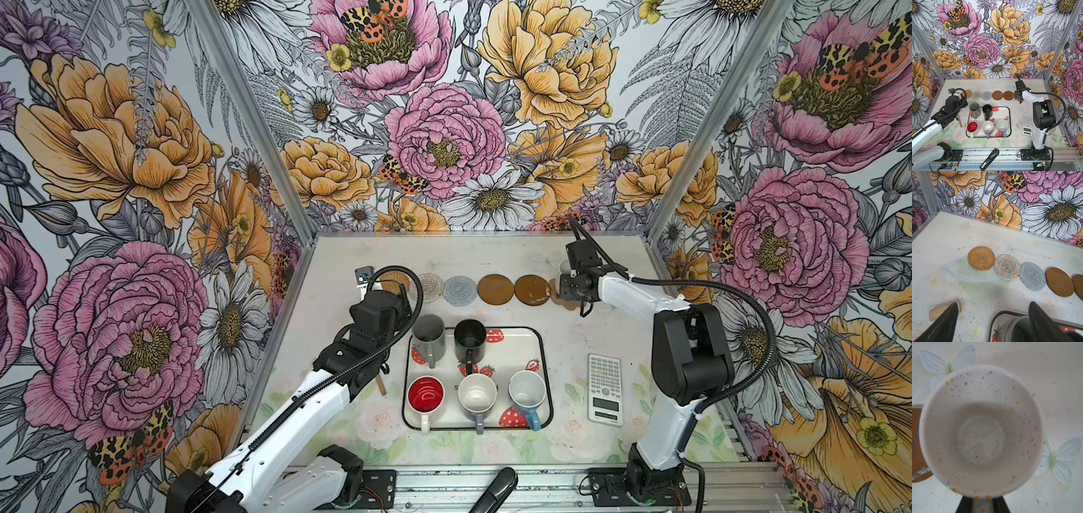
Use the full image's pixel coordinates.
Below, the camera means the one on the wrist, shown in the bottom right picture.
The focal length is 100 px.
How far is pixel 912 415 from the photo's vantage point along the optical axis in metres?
0.136

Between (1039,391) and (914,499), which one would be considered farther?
(1039,391)

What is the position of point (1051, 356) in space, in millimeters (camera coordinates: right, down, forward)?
(108, -135, 224)

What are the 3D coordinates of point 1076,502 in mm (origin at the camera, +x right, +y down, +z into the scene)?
(139, 125, 190)

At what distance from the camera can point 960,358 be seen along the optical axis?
0.181 meters

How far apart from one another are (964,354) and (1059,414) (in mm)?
213

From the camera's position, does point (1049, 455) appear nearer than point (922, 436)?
No

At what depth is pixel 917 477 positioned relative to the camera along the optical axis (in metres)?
0.125

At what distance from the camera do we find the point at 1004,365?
0.198 metres

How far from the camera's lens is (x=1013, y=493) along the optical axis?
0.546ft

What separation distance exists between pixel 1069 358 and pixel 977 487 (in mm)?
288

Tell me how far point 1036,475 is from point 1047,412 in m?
0.111

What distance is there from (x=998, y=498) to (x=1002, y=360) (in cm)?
21.7

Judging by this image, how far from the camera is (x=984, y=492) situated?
58 mm

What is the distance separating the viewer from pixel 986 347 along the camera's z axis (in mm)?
195

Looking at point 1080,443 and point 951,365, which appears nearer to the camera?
point 951,365

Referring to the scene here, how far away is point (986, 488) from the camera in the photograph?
2.44 inches

